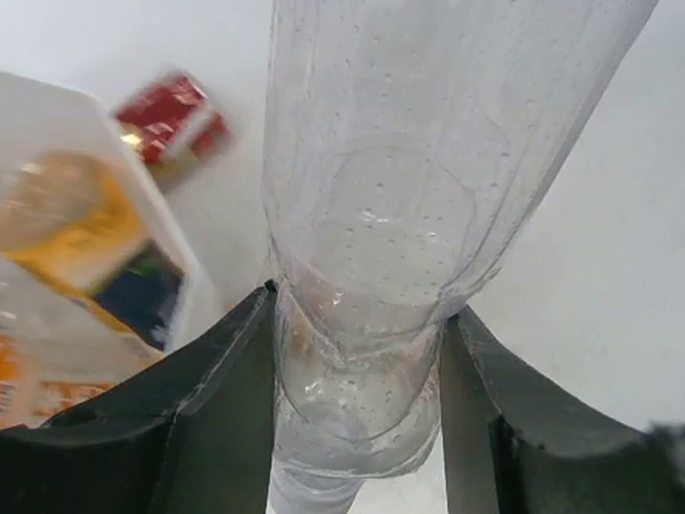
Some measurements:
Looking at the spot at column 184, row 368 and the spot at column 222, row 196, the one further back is the spot at column 222, row 196.
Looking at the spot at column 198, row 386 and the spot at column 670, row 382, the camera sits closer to the spot at column 198, row 386.
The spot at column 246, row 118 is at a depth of 55.7 cm.
